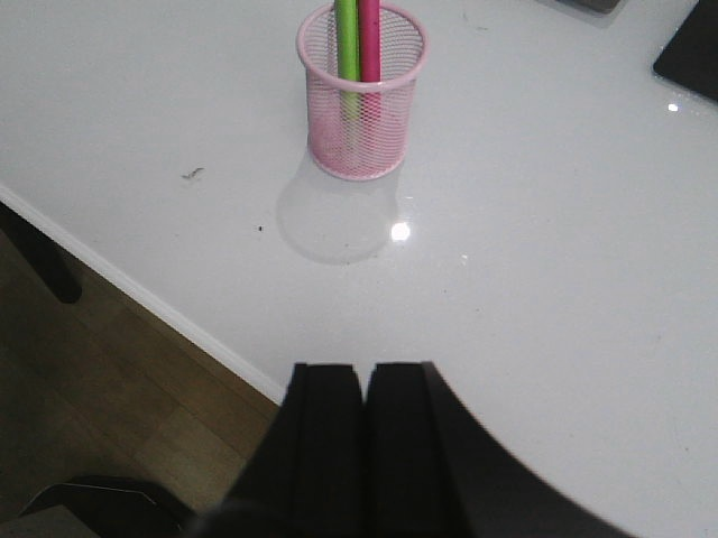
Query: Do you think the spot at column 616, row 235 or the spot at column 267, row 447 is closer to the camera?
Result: the spot at column 267, row 447
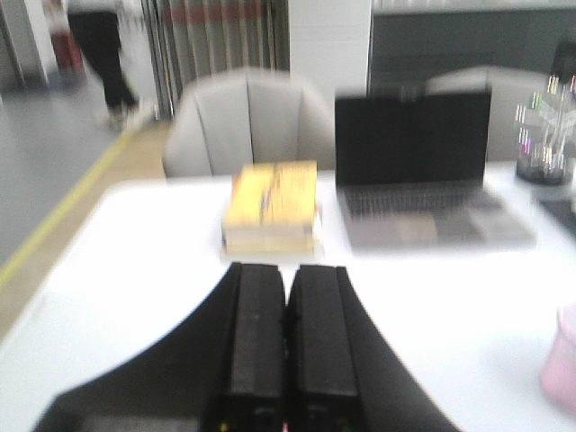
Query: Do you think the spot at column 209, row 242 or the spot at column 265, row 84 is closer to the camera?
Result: the spot at column 209, row 242
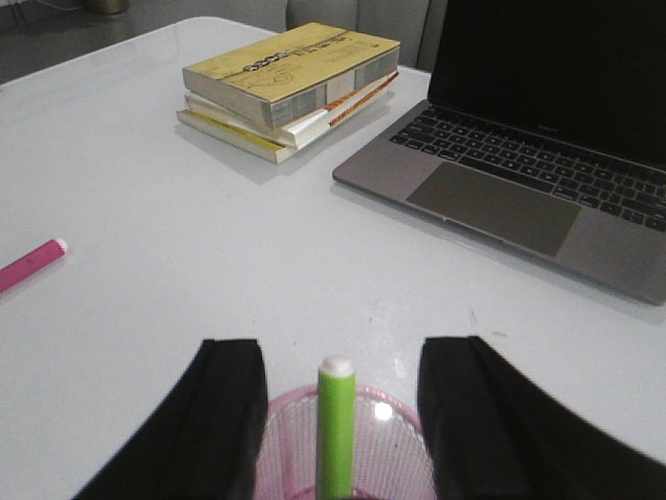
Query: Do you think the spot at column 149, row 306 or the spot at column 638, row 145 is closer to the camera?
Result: the spot at column 149, row 306
